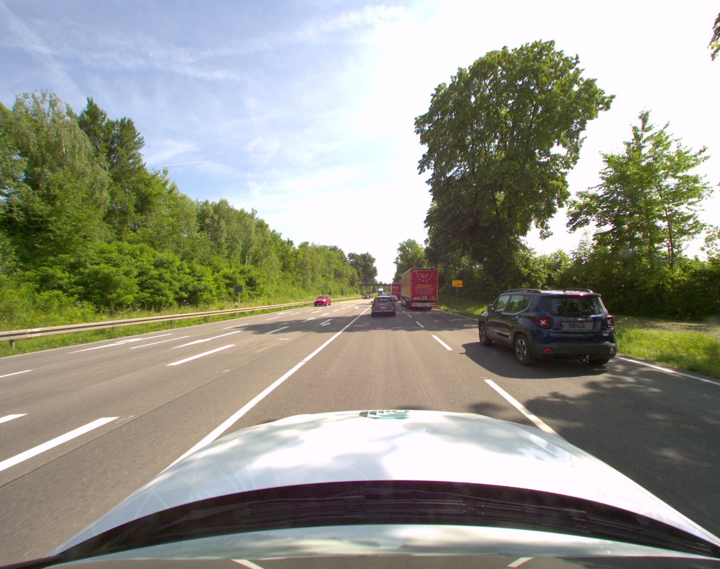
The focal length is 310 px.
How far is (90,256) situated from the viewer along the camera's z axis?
22010mm

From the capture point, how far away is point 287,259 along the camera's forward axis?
75665 millimetres

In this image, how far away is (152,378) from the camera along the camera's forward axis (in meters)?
6.41

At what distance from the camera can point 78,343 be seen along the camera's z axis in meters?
13.8

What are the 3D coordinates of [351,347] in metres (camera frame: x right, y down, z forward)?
(-0.20, 1.84, 9.03)

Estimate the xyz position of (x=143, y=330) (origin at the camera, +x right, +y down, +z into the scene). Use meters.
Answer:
(-11.57, 2.46, 17.45)

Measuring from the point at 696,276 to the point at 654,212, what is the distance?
3686mm

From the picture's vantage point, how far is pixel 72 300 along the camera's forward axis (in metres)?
18.9

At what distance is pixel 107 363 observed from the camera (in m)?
8.57

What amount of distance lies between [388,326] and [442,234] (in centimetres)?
1101

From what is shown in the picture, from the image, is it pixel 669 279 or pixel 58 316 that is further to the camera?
pixel 58 316

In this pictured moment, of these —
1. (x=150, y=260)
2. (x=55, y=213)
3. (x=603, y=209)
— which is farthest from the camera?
(x=150, y=260)

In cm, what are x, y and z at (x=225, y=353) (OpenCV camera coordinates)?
(-382, 196, 912)

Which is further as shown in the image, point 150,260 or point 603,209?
point 150,260

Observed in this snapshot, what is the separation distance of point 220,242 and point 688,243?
42346mm

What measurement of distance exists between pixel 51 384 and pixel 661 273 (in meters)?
23.6

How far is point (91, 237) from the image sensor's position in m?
25.5

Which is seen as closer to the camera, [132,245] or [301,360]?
[301,360]

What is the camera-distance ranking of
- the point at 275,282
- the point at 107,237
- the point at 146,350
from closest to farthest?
1. the point at 146,350
2. the point at 107,237
3. the point at 275,282

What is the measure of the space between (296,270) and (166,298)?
181 ft

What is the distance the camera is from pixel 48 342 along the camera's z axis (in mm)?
13130

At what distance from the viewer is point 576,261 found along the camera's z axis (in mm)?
20580

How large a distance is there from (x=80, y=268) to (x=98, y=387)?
2182 centimetres
